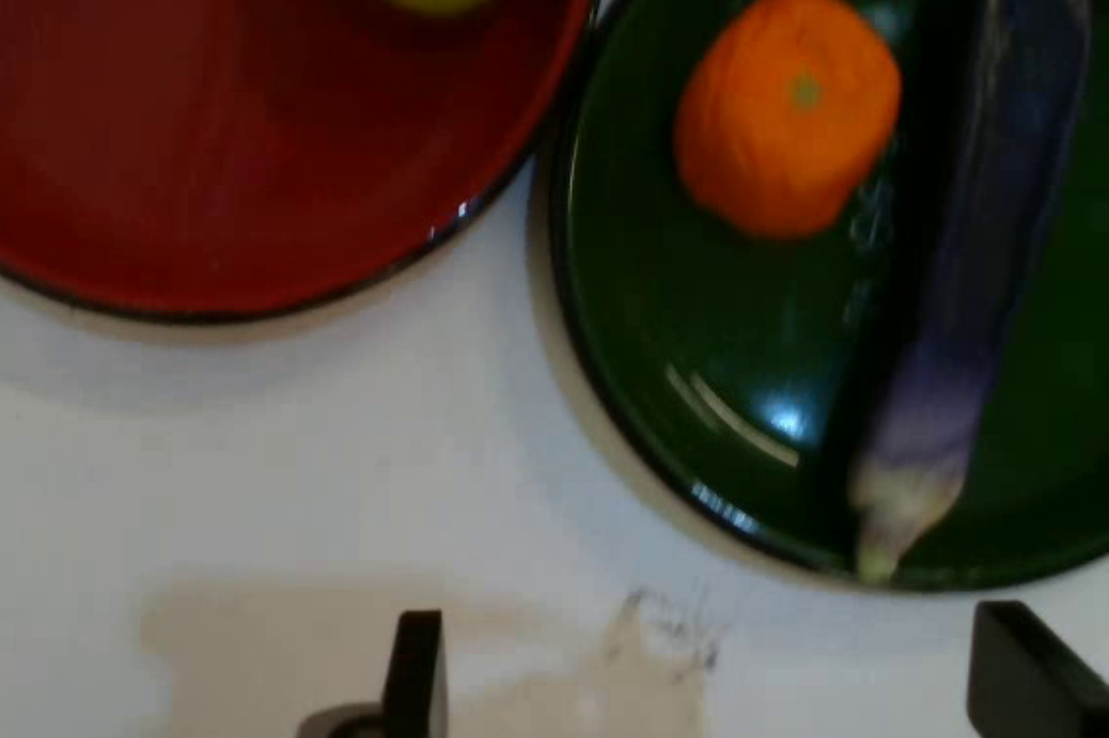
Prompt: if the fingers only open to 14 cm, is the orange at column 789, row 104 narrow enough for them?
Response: yes

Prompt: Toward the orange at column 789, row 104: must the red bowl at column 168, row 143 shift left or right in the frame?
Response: right

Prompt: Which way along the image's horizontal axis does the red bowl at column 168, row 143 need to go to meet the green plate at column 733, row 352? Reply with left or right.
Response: right

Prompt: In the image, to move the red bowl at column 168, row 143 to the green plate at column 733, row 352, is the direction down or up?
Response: down

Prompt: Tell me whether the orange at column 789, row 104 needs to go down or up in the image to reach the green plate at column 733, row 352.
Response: down

